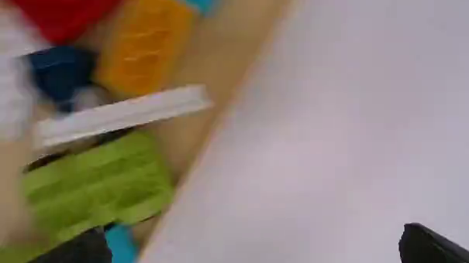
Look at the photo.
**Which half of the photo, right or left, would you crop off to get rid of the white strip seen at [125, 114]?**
left

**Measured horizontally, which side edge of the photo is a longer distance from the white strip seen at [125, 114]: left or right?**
right

